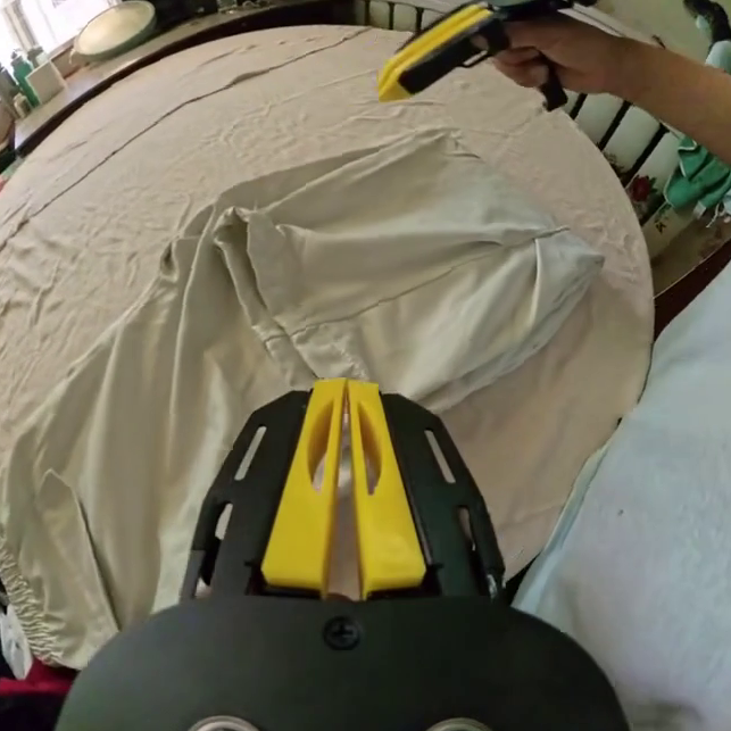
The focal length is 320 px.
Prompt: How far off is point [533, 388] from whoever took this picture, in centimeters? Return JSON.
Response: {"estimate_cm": 27.2}

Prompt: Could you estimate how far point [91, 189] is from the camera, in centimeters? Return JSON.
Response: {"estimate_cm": 35.6}

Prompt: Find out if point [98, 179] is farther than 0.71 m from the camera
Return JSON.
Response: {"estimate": false}

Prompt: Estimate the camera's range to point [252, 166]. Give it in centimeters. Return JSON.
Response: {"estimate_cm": 36.1}

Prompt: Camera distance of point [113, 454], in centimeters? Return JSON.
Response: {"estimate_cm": 20.7}

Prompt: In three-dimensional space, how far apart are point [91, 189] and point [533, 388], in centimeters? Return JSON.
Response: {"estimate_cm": 67.6}

